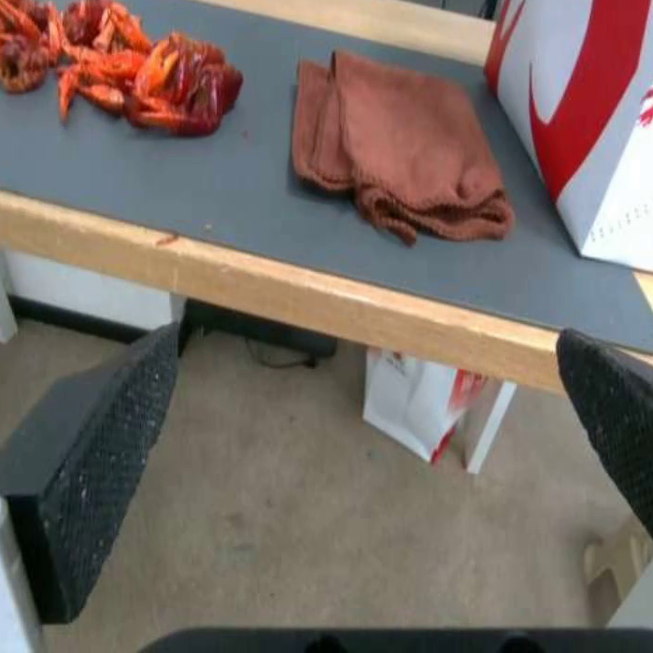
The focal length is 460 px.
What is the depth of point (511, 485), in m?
1.10
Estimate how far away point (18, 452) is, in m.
0.07
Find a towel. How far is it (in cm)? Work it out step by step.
Pixel: (402, 153)
Endpoints: (292, 125), (503, 182)
Apparent span = sqrt((503 - 292)**2 + (182 - 125)**2) = 219 px
True span ~ 14.9 cm
Depth = focal length * true span / apparent span = 460 * 14.9 / 219 = 31.3 cm
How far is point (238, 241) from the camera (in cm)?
24.9
